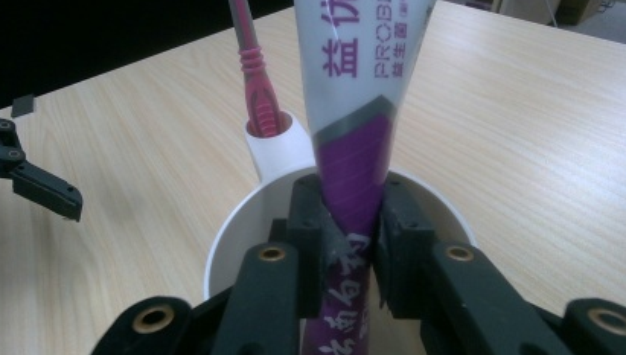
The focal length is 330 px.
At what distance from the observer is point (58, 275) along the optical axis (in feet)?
0.679

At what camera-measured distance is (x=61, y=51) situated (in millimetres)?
429

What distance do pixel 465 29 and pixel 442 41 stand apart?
0.050 meters

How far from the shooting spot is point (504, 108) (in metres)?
0.301

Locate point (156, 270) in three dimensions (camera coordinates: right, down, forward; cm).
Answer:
(-9.7, 5.8, 20.4)

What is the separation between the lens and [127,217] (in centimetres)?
23.8

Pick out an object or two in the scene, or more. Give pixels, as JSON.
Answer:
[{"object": "white cup", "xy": [229, 241]}]

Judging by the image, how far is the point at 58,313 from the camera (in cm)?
18.9

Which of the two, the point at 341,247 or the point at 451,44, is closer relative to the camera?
the point at 341,247

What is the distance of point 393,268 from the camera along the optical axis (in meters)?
0.075

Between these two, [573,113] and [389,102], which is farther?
[573,113]

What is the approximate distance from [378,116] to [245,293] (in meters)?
0.047

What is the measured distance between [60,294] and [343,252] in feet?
0.661

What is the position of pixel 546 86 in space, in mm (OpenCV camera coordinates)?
(230, -90, 324)

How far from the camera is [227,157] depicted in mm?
278

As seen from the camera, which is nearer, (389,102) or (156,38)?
(389,102)

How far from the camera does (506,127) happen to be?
0.283 metres

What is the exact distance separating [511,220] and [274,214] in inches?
7.13
